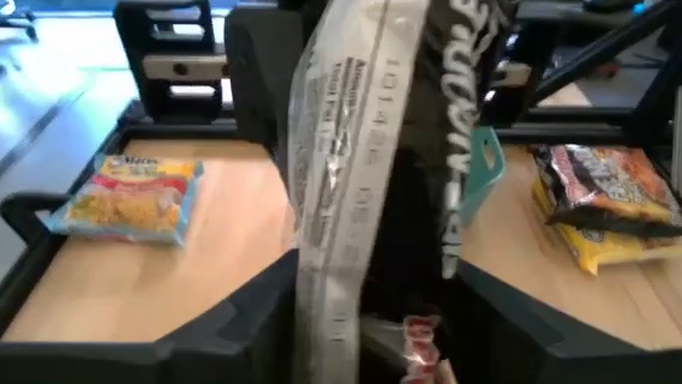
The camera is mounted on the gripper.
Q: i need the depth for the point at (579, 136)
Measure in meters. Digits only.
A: 0.553
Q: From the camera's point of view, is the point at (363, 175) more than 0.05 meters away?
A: yep
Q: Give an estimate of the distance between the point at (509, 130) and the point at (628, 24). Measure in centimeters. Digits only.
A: 17.3
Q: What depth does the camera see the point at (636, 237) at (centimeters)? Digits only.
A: 39.6
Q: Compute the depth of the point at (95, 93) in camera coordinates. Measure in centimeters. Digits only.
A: 232.4
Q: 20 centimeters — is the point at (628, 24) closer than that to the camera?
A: nope
